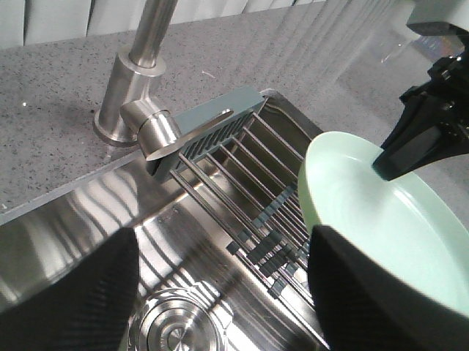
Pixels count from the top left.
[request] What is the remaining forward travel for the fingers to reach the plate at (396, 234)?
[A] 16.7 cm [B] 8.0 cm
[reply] [A] 16.7 cm
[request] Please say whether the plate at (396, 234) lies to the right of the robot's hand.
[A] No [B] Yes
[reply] [B] Yes
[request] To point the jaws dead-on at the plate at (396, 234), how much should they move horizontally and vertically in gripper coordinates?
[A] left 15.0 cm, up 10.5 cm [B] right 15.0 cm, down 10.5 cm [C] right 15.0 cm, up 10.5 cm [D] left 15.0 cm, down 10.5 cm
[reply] [B] right 15.0 cm, down 10.5 cm
